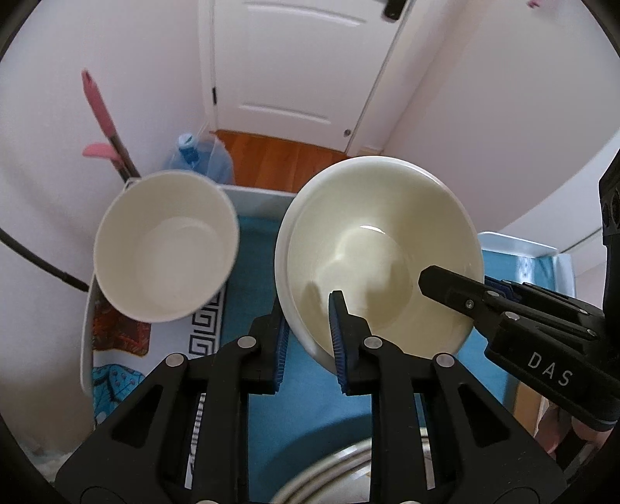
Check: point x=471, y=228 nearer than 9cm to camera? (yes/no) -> no
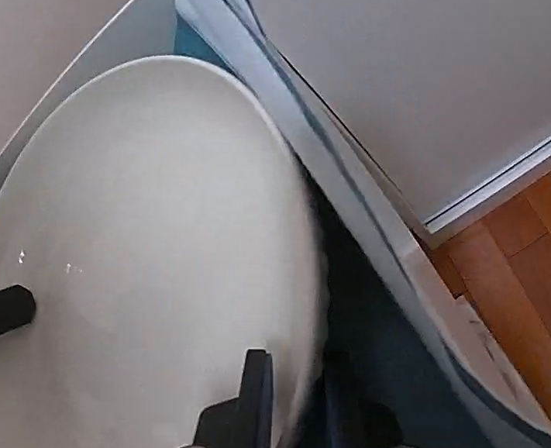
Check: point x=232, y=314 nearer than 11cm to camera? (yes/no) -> no
